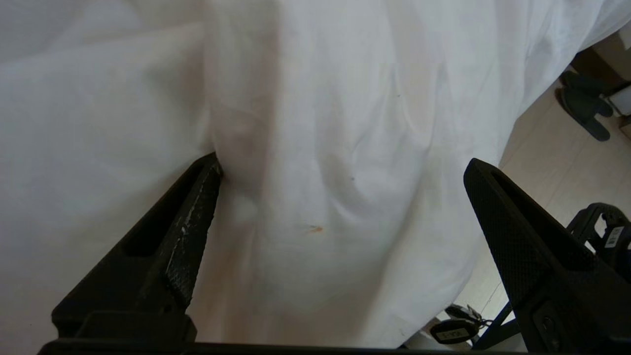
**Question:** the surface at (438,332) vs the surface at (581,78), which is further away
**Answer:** surface at (581,78)

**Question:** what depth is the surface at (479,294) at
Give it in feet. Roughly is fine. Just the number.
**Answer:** 3

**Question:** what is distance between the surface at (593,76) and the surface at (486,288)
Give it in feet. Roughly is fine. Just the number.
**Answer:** 4

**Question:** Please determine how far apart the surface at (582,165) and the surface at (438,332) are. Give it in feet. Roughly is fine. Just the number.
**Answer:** 4

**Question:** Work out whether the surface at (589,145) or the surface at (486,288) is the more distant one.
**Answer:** surface at (589,145)

